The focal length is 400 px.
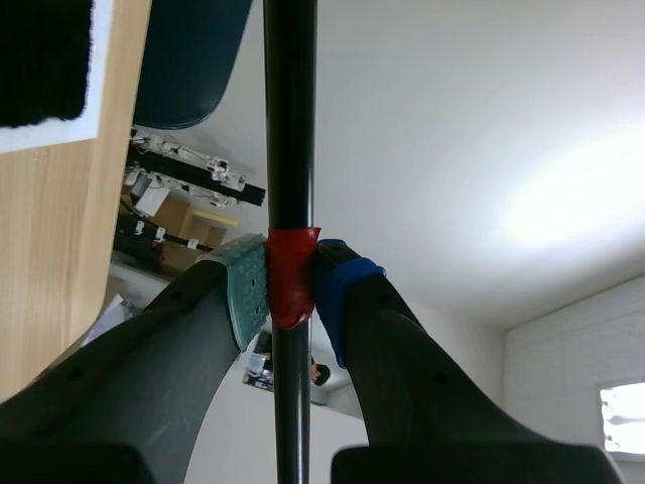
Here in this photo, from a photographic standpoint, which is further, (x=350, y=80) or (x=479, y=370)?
(x=479, y=370)

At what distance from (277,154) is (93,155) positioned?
397mm

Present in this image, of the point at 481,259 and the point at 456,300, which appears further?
the point at 456,300

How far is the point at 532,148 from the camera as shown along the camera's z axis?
1473 millimetres

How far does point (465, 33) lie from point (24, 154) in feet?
4.039

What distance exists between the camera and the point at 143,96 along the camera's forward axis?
0.486 m

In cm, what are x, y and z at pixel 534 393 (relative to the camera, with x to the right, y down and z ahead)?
(126.2, 94.4, 239.0)

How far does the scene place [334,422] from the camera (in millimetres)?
2650

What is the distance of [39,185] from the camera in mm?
348

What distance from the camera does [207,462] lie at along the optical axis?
2.444 meters

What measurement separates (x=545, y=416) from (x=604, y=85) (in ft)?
6.103

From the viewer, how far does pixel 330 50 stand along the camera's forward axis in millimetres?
1337

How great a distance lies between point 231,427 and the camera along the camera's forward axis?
100.21 inches

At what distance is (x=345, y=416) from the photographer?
2671 mm

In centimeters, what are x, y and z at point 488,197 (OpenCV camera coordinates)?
(70.9, -18.9, 174.6)

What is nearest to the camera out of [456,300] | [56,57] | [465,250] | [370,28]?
[56,57]

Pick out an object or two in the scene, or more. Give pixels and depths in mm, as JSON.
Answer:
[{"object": "rod", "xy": [289, 121], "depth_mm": 102}]

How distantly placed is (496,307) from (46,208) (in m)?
2.649
